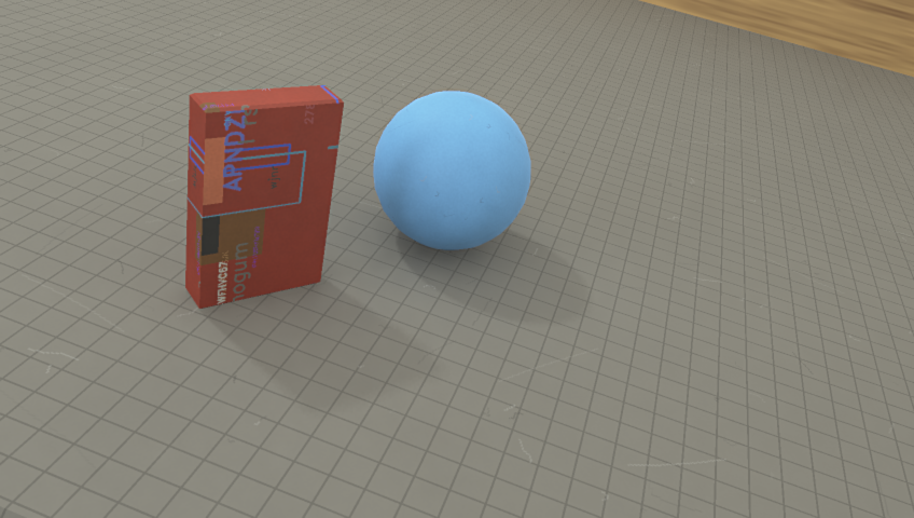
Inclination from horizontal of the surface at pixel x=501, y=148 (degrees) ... 50
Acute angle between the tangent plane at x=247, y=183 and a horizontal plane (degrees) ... 90
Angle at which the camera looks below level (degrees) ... 32
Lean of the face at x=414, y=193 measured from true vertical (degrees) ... 1
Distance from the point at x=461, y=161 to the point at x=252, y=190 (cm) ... 6.9
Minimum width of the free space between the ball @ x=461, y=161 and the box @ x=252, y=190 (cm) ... 2.8
